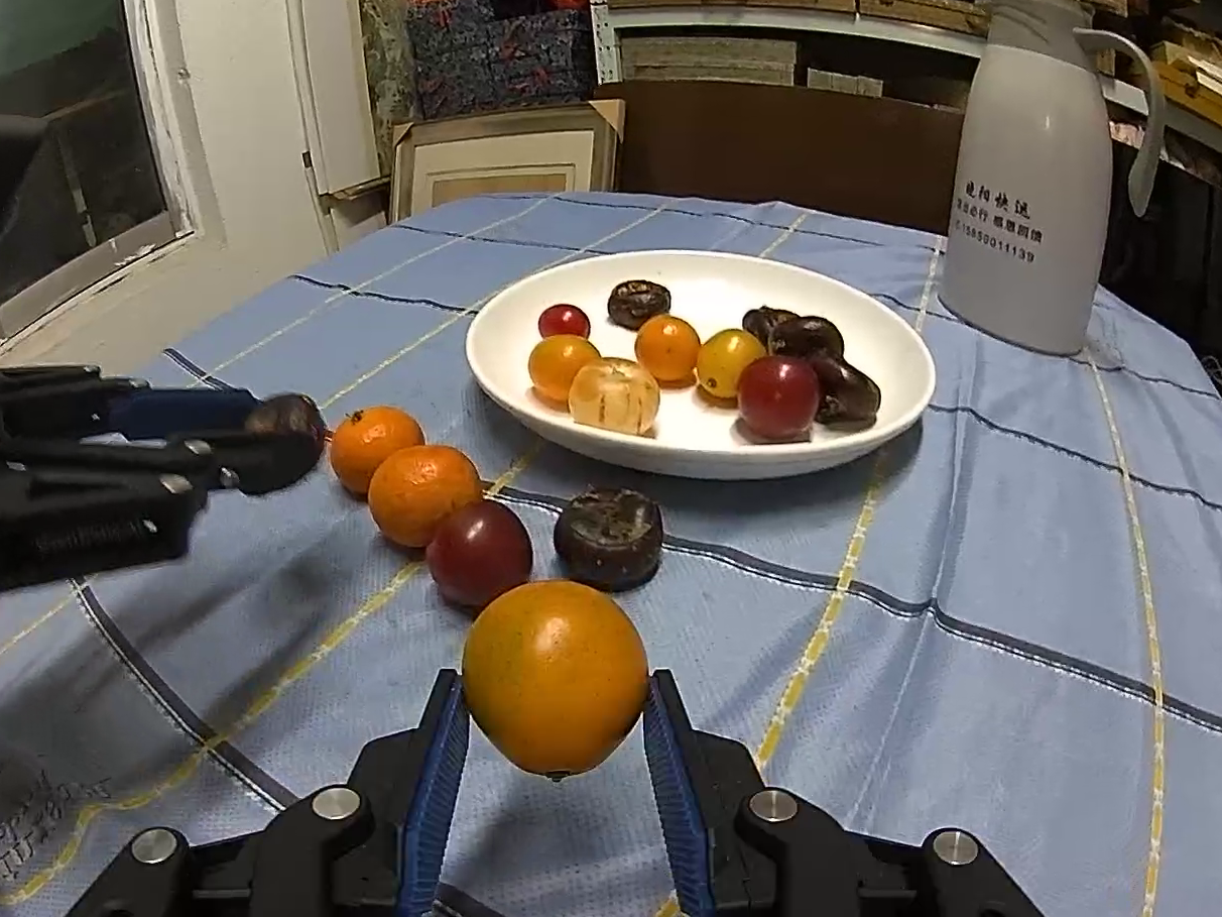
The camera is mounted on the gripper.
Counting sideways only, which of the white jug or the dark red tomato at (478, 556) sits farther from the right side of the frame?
the dark red tomato

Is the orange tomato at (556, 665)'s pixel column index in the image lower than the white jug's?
yes

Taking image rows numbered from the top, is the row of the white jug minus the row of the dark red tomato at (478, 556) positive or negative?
negative

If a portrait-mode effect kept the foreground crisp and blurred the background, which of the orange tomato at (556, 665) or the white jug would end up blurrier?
the white jug

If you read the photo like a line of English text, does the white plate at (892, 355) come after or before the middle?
after

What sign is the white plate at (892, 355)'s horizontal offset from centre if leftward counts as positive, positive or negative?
negative

